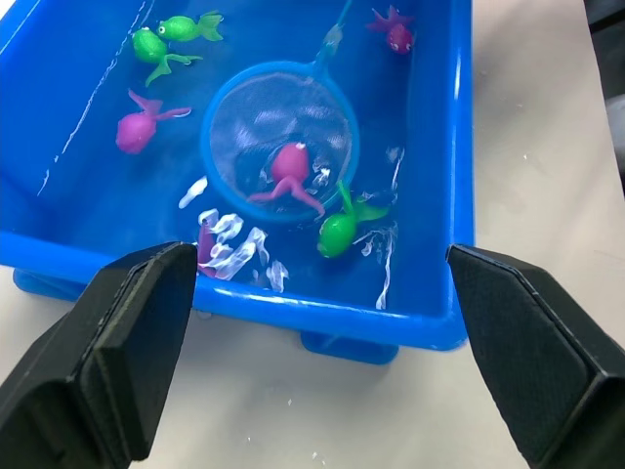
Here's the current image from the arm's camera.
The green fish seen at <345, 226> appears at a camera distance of 17.3 cm.
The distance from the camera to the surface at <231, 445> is 16.2 cm.
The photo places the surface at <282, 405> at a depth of 16.9 cm.
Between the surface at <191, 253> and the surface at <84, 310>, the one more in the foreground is the surface at <84, 310>.
